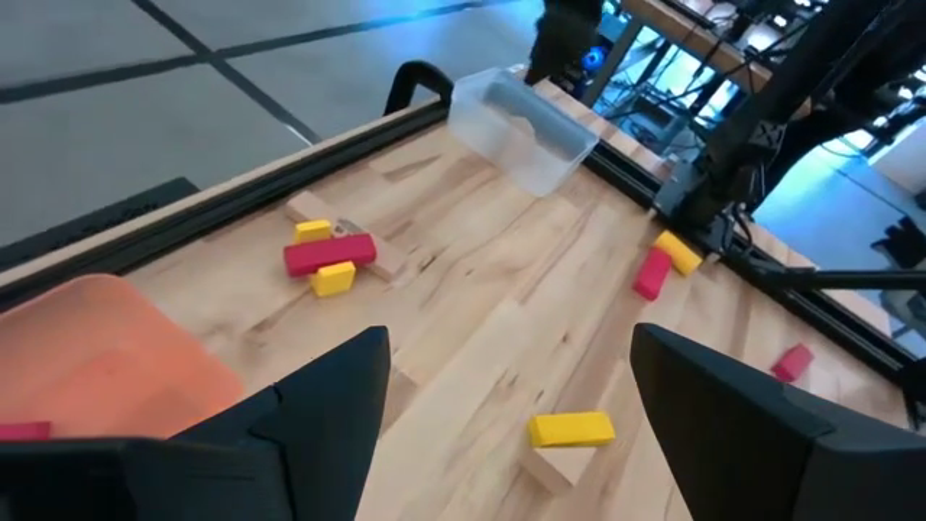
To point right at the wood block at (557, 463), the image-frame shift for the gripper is down.
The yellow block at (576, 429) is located 31.8 centimetres from the end effector's fingertips.
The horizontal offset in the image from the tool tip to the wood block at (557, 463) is 5.7 centimetres to the right.
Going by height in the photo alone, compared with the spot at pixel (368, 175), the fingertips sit lower.
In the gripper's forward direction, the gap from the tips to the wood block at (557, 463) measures 18.3 centimetres.
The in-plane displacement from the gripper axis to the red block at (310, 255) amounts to 14.4 centimetres to the left and 7.2 centimetres down.
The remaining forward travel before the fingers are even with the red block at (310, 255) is 27.8 centimetres.
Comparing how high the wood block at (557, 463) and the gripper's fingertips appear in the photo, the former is lower.
